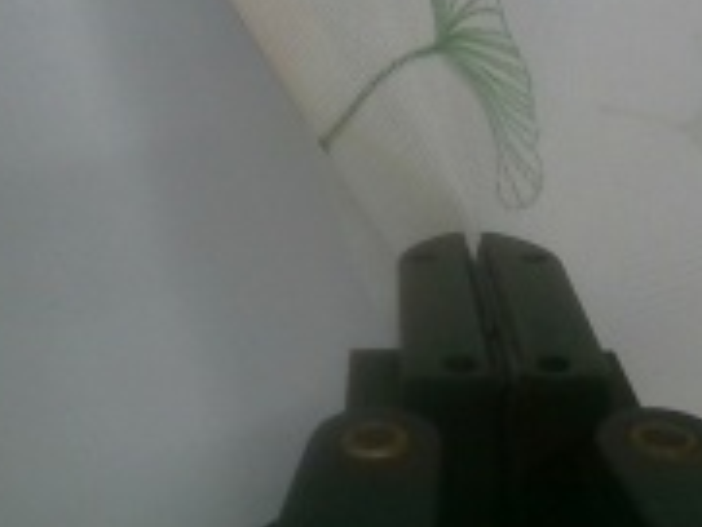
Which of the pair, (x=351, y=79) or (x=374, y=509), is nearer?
(x=374, y=509)

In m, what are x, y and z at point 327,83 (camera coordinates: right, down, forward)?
(-0.004, -0.033, 0.156)

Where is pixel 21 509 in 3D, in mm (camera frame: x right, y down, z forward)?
(-52, 39, 136)

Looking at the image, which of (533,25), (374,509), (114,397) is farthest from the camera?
(533,25)

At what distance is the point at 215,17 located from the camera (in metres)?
0.164

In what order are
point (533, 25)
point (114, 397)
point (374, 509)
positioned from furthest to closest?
point (533, 25)
point (114, 397)
point (374, 509)

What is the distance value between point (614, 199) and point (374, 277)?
0.055m

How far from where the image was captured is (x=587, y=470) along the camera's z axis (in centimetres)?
7.4

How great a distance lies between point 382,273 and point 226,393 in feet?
0.116

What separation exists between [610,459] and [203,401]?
8.9 centimetres

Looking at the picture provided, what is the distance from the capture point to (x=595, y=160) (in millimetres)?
173

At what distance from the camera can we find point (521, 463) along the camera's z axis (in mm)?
81

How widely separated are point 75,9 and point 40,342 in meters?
0.063

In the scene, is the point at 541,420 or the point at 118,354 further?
the point at 118,354

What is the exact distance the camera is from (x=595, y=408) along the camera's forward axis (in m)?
0.080

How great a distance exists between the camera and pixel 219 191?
6.11 inches

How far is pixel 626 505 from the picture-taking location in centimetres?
6.5

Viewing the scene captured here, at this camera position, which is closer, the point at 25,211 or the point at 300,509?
the point at 300,509

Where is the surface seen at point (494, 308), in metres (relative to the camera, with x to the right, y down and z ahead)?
(0.017, 0.005, 0.098)

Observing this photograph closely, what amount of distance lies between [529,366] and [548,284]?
0.070ft

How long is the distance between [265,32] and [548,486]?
0.102m

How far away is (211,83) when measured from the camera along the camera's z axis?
0.160 meters

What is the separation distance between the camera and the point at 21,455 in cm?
13.8
